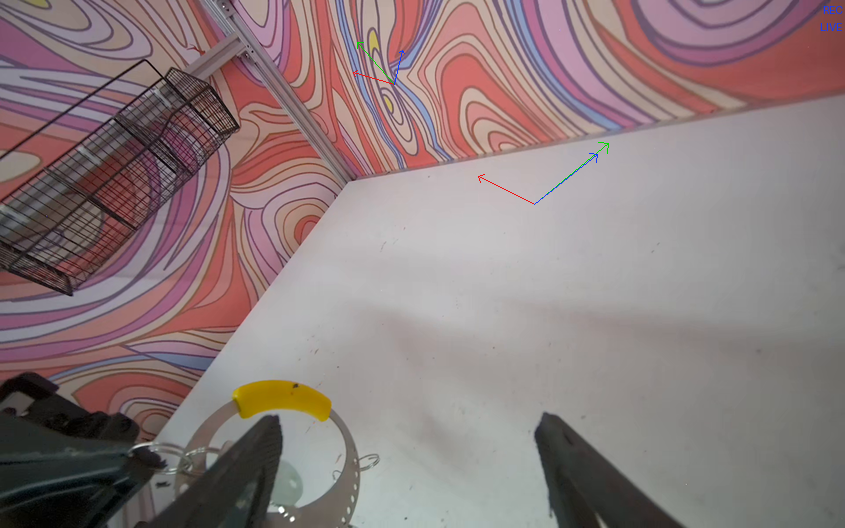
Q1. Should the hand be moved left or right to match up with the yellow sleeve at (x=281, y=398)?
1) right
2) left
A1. 2

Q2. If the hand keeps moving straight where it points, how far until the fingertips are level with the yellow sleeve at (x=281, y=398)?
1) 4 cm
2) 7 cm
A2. 2

